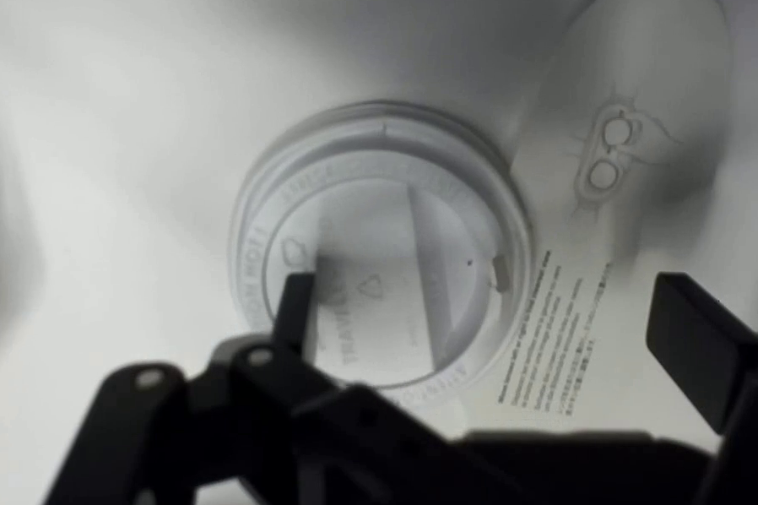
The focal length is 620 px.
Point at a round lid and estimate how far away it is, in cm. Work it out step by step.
Location: (380, 208)
Edge pixels: (247, 181), (520, 306)
Apparent span = sqrt((520 - 247)**2 + (306 - 181)**2) = 300 px
Actual span ~ 9.0 cm
Depth = focal length * actual span / apparent span = 620 * 9.0 / 300 = 18.6 cm
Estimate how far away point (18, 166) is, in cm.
18.5
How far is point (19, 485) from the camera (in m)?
0.216
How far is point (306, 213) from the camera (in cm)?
18.7
